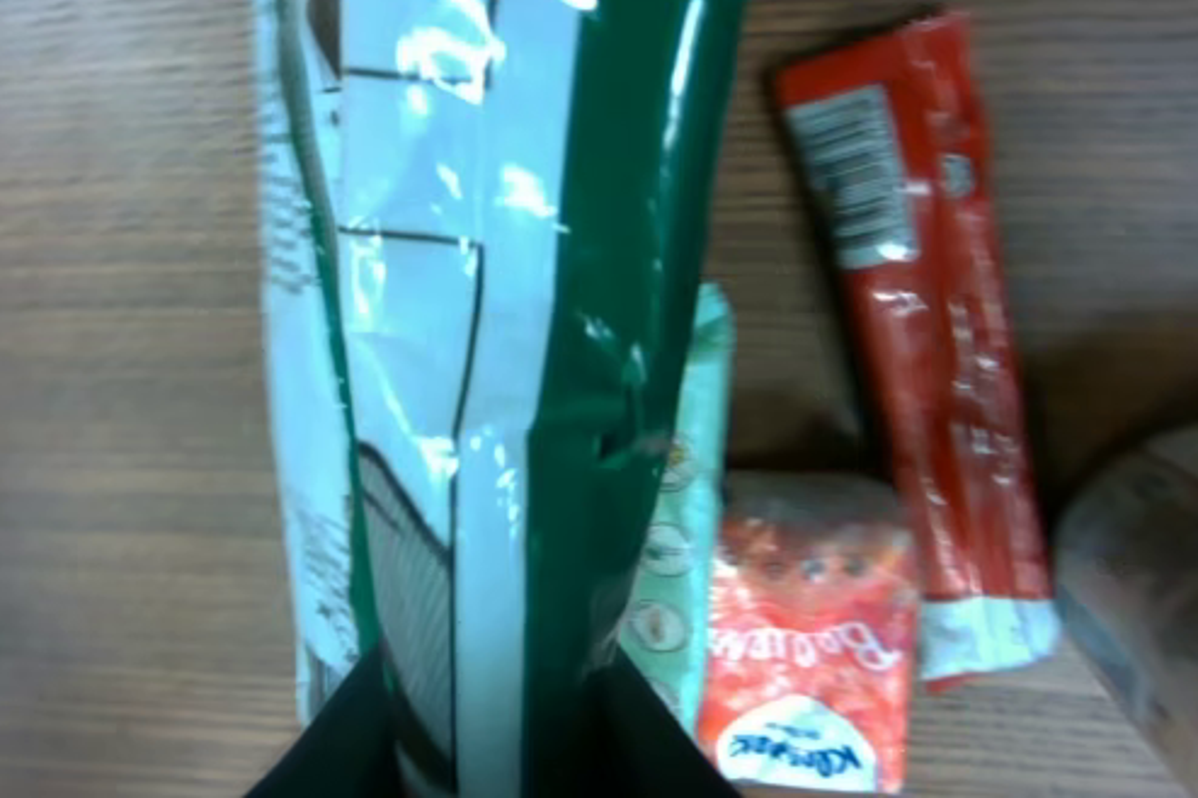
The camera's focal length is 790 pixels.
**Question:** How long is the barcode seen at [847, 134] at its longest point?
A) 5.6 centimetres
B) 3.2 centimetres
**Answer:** B) 3.2 centimetres

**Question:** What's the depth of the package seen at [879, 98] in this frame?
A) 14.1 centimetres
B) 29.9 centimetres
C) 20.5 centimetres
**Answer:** A) 14.1 centimetres

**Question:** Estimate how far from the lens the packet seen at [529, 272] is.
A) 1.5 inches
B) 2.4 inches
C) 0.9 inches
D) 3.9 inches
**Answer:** B) 2.4 inches

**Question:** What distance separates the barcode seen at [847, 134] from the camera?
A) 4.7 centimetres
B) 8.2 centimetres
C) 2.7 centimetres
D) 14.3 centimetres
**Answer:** D) 14.3 centimetres

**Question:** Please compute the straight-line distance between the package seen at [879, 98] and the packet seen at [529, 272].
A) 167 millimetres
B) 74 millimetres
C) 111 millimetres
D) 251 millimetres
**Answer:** C) 111 millimetres

